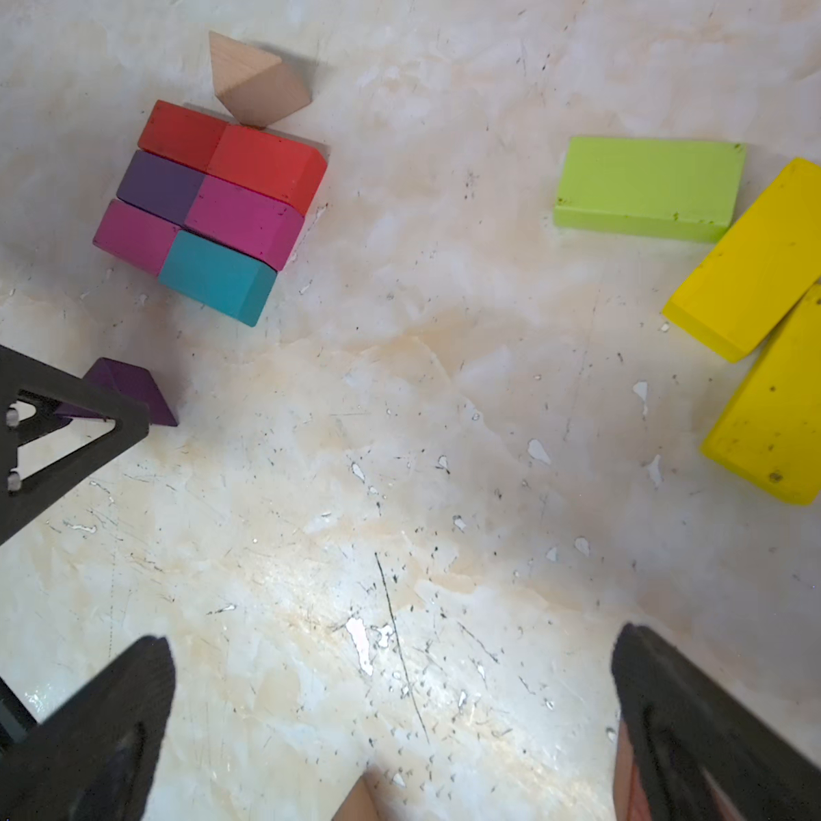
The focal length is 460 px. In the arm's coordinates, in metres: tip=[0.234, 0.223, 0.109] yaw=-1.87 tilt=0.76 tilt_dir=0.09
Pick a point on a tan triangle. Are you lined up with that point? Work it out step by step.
Tan triangle: at (254, 86)
Going straight down, the gripper lands at: (476, 586)
Gap right in the picture ≈ -0.099 m
Gap up in the picture ≈ 0.223 m
Picture right, in the arm's axes = (cos(yaw), sin(yaw)) = (cos(-1.87), sin(-1.87)) = (-0.295, -0.956)
Picture up, in the arm's axes = (-sin(yaw), cos(yaw)) = (0.956, -0.295)
Move = gap right × picture right + gap up × picture up = -0.099 × (-0.295, -0.956) + 0.223 × (0.956, -0.295) = (0.242, 0.029) m
Goal = tip + move = (0.234, 0.223) + (0.242, 0.029) = (0.476, 0.252) m
Distance to move = √(0.242² + 0.029²) = 0.244 m
Lined up (within 0.02 m)? 0.244 ≥ 0.02, so no
